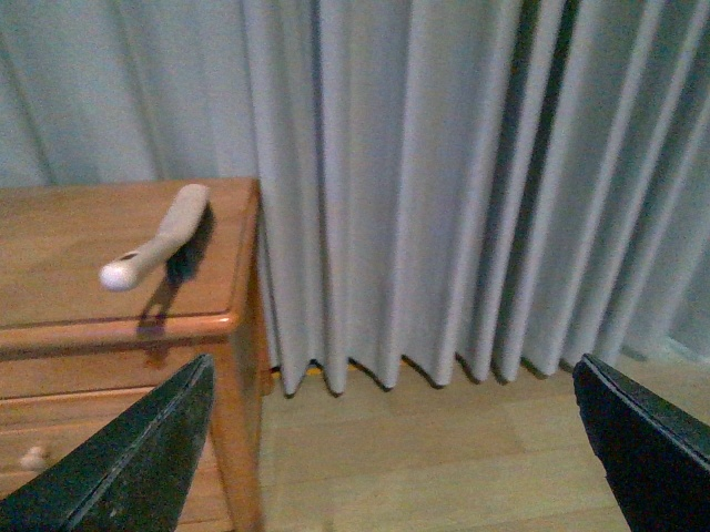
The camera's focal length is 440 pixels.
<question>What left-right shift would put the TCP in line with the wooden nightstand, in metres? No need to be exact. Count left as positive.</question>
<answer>0.28</answer>
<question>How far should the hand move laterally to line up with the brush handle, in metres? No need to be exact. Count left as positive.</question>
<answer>0.21</answer>
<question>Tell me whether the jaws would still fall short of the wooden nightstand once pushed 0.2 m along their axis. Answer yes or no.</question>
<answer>yes</answer>
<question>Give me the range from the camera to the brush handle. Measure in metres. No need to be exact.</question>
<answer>0.37</answer>
